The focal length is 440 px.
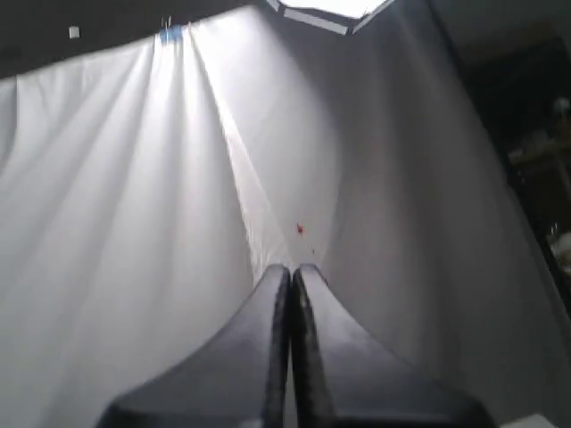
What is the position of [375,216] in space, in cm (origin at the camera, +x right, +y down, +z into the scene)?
(20.9, 4.6, 101.2)

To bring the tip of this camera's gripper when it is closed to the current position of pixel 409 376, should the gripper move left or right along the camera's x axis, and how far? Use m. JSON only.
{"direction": "right", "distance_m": 0.017}

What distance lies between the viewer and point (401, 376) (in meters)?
0.07

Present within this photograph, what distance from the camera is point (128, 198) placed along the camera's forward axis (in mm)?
955

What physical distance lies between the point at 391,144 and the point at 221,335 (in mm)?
996

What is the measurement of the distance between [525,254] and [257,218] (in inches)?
23.88

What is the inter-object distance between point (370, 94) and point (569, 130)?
2445 mm

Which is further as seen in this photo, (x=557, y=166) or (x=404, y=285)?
(x=557, y=166)

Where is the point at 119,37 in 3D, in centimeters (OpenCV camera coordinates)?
(-44.7, -43.1, 119.7)

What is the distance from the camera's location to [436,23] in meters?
1.12

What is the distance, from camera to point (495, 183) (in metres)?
1.01

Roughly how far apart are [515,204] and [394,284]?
32.8cm

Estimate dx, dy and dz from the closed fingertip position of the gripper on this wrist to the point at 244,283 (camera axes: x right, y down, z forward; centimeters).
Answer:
(-8.8, 15.6, 84.0)

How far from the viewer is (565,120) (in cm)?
285.5

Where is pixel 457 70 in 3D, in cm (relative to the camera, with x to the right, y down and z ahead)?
(41.6, -30.3, 106.8)

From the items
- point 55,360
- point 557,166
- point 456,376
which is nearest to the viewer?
point 55,360

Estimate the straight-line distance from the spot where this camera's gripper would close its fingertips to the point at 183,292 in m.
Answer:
0.87

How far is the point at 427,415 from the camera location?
0.169 ft

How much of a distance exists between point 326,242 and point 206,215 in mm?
278

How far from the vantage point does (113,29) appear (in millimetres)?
1204

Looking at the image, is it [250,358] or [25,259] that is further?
[25,259]

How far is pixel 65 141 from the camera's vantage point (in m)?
0.97

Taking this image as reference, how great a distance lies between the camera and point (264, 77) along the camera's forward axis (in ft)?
3.41

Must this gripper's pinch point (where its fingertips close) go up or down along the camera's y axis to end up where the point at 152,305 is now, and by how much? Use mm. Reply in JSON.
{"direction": "down", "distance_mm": 198}

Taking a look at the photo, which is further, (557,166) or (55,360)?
(557,166)

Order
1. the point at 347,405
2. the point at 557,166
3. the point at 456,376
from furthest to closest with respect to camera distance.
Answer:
the point at 557,166 → the point at 456,376 → the point at 347,405

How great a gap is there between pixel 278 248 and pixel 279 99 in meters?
0.35
